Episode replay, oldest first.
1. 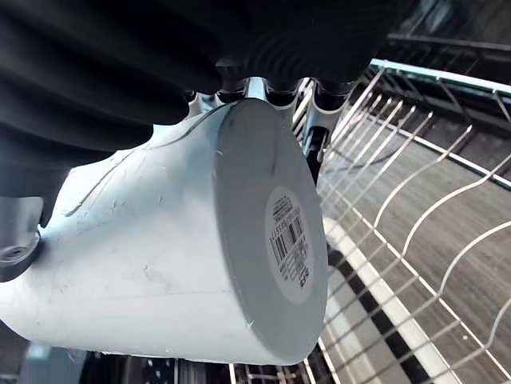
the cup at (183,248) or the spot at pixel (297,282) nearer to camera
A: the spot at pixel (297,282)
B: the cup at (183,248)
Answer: B: the cup at (183,248)
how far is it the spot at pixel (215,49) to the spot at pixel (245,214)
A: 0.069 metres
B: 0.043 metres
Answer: B: 0.043 metres
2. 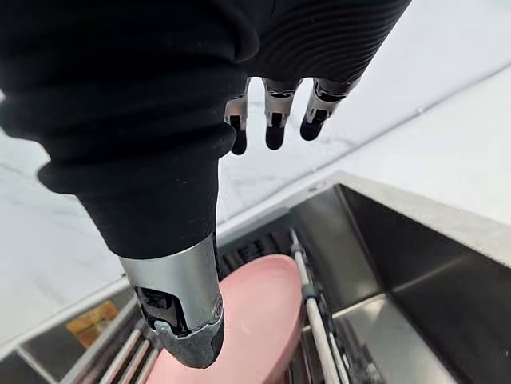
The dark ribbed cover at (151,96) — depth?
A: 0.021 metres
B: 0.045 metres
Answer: B: 0.045 metres
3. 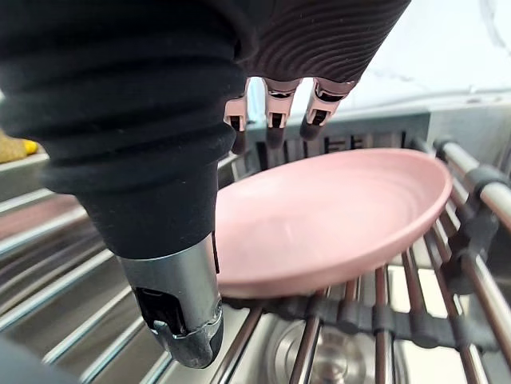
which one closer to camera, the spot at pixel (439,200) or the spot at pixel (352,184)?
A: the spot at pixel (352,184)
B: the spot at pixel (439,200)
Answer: B: the spot at pixel (439,200)
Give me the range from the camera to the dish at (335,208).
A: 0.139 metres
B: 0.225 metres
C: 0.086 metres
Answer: B: 0.225 metres
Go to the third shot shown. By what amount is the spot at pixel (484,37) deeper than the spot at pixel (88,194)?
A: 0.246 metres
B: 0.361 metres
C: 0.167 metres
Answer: A: 0.246 metres
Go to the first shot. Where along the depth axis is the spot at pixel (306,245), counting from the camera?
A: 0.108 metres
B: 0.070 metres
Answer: A: 0.108 metres
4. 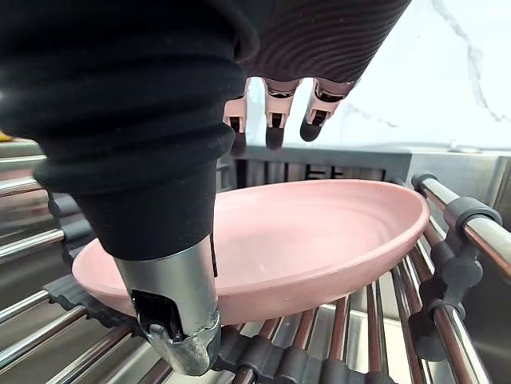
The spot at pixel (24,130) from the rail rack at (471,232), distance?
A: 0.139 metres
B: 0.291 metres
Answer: A: 0.139 metres
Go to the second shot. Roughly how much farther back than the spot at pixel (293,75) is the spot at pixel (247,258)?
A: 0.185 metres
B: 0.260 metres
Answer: B: 0.260 metres
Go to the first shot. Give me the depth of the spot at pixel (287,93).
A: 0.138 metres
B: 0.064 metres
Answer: A: 0.138 metres
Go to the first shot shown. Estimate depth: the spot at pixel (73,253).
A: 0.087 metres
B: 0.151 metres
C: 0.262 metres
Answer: A: 0.087 metres
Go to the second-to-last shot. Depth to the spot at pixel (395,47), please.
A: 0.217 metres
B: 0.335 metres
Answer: B: 0.335 metres
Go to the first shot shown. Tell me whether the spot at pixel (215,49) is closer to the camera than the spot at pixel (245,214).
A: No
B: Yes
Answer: B: Yes
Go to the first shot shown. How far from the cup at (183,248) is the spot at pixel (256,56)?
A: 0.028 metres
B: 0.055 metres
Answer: B: 0.055 metres
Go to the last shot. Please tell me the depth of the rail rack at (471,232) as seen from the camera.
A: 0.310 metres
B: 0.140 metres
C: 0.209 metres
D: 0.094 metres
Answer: D: 0.094 metres
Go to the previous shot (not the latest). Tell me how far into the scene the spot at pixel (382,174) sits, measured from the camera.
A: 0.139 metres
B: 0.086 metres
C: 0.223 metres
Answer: C: 0.223 metres
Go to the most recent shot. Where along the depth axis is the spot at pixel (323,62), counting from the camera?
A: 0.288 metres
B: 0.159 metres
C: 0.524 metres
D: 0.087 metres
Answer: D: 0.087 metres
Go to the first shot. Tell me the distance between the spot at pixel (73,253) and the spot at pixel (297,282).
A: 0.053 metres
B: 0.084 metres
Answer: B: 0.084 metres
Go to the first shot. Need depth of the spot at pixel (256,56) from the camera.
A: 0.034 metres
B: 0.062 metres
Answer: B: 0.062 metres
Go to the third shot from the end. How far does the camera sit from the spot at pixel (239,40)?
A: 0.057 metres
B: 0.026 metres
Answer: A: 0.057 metres
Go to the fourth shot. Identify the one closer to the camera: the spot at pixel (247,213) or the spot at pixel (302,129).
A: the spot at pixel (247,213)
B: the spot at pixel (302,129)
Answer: B: the spot at pixel (302,129)
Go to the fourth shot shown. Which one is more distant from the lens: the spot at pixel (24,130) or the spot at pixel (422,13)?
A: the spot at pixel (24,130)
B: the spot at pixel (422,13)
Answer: B: the spot at pixel (422,13)
